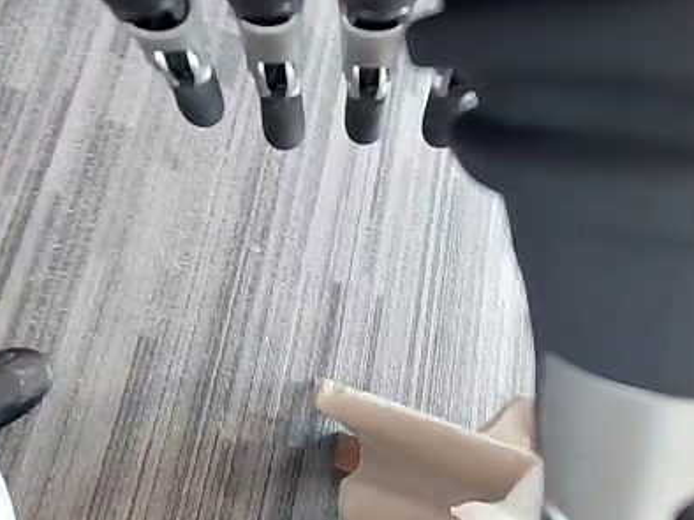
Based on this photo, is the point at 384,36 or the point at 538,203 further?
the point at 384,36

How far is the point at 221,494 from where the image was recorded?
1.953 ft

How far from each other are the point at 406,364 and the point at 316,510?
22.3 cm

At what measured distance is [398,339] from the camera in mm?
772

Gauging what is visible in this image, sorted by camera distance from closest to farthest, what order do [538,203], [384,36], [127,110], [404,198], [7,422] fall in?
[538,203], [384,36], [7,422], [127,110], [404,198]

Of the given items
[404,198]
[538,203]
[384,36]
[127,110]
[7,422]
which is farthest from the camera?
[404,198]

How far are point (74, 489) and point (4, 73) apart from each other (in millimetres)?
407

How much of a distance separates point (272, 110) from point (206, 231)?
465 mm

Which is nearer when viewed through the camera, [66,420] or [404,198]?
[66,420]

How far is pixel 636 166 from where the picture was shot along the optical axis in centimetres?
4.5

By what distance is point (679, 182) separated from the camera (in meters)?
0.043

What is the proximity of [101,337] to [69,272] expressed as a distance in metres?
0.073

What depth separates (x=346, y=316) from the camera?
0.719 m

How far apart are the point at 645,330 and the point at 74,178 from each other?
577 mm

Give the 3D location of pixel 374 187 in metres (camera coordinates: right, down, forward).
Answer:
(0.039, -0.106, 0.769)

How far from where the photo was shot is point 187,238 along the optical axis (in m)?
0.595

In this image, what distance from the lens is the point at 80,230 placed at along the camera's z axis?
533 millimetres

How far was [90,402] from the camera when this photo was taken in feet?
1.737

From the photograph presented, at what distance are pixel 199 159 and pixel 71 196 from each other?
14.5cm

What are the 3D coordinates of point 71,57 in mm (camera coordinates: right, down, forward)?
(-291, -213, 535)

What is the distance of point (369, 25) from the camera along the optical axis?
0.120 metres

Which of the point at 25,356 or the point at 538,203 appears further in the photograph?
the point at 25,356

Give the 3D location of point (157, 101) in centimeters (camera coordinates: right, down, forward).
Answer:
(-21.6, -18.1, 58.5)
